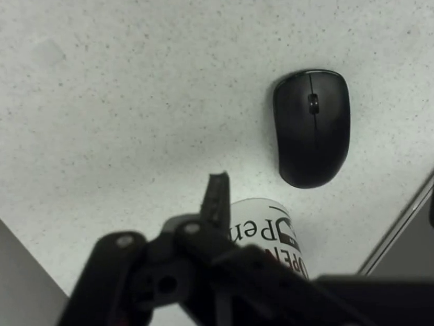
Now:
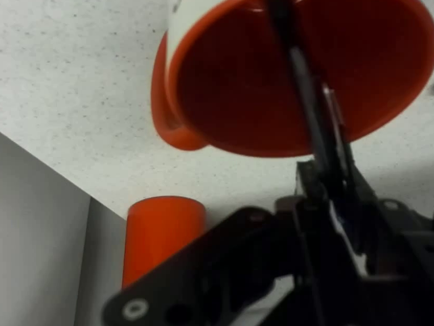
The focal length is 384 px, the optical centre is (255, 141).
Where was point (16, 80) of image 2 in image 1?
hidden
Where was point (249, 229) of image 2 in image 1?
on the gripper
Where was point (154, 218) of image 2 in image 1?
out of view
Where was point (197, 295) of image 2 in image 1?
on the gripper
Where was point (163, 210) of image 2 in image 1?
out of view
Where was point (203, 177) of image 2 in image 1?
out of view
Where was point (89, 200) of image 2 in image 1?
out of view
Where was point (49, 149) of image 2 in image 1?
out of view
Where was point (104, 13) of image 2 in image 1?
hidden
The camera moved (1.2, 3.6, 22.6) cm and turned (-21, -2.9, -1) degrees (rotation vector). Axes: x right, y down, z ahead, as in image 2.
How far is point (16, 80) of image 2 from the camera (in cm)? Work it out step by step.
Same point in image 1: hidden, so can't triangulate
Depth by eye ≈ 23.6 cm
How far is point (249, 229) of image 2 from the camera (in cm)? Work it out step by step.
Same point in image 1: it moves with the camera, so can't triangulate
Depth by eye ≈ 11.4 cm
